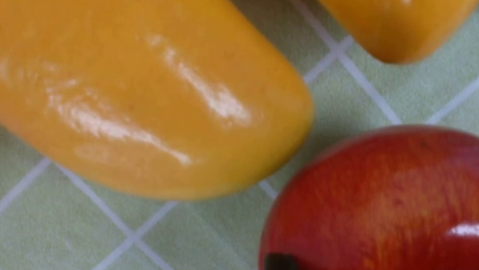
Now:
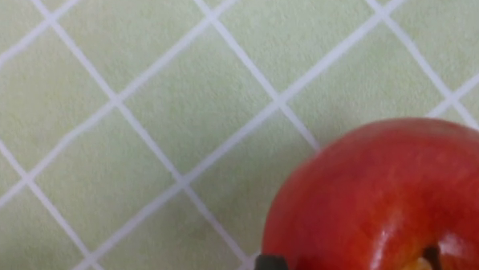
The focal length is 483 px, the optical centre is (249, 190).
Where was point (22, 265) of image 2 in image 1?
out of view
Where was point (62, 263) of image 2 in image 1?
out of view
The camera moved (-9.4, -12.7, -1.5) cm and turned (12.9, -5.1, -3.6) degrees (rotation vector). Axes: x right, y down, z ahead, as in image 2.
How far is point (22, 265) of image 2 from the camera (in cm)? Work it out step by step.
In image 1: out of view, so can't triangulate
Estimated depth ≈ 19.5 cm
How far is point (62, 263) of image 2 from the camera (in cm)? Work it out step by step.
In image 1: out of view, so can't triangulate
Estimated depth ≈ 19.3 cm
